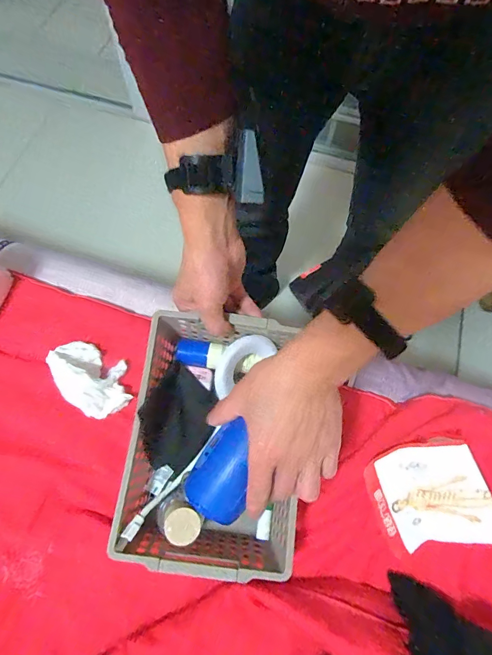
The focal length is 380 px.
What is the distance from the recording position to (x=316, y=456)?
35.9 centimetres

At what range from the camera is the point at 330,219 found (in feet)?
3.493

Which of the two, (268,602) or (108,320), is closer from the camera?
(268,602)

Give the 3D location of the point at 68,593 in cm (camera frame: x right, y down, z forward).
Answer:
(-19.9, 29.8, 43.0)

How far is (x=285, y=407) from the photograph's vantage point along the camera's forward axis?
0.341 metres

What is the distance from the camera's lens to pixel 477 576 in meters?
0.454

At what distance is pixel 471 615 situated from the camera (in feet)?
1.424

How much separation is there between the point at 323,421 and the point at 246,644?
263mm

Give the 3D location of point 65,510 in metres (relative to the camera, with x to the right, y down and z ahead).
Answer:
(-0.221, 0.224, 0.470)

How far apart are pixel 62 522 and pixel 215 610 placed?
20.6 centimetres

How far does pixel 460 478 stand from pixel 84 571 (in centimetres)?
43.9

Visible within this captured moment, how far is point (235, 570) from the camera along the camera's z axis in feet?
1.290

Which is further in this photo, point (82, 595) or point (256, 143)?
point (82, 595)

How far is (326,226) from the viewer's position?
42.10 inches

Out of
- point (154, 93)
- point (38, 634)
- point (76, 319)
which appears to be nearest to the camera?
point (154, 93)

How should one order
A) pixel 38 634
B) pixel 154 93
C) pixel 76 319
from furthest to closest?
pixel 76 319 > pixel 38 634 > pixel 154 93

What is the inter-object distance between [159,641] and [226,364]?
0.296m

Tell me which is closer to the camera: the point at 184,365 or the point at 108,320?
the point at 184,365

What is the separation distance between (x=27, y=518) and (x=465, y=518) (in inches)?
20.07

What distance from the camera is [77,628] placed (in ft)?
1.361

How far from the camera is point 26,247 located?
648mm

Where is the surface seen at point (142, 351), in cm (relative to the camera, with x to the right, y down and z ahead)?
(-14.2, 3.4, 52.8)

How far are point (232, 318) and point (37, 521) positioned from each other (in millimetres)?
331
